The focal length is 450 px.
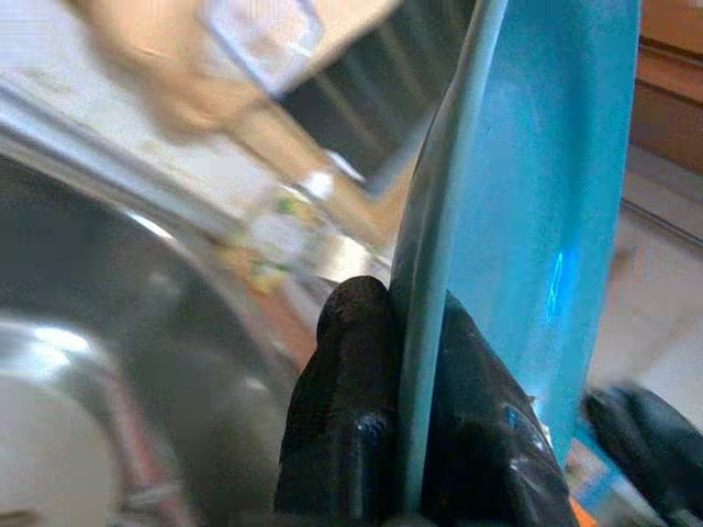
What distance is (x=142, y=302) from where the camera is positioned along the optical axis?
434 mm

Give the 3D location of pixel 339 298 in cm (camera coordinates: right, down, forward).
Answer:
(-0.3, 0.6, 8.2)

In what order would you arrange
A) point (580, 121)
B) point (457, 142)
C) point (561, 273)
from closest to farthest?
point (457, 142)
point (580, 121)
point (561, 273)

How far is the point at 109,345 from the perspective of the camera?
437 mm

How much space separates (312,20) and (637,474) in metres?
0.50

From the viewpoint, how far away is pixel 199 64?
44.2 centimetres

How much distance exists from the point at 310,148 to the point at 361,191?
193 mm

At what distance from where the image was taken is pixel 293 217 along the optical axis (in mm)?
503

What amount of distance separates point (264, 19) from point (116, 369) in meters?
0.38

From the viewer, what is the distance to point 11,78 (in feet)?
1.22

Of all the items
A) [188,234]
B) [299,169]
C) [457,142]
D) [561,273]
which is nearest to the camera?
[457,142]

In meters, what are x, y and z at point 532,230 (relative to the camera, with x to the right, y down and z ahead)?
(0.077, -0.015, 0.193)

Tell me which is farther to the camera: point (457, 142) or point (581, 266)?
point (581, 266)

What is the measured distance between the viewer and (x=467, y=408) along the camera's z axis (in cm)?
5.8

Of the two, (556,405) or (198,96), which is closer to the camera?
(556,405)

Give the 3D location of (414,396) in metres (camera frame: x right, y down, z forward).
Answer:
(0.008, 0.018, 0.060)

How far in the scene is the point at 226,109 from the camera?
1.613 feet

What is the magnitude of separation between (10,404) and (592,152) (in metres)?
0.44

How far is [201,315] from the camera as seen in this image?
427mm

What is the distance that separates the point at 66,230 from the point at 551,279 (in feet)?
1.25

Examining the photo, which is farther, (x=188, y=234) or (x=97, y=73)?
(x=188, y=234)

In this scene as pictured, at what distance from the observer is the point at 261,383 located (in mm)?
386

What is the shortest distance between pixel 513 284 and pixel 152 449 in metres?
0.36
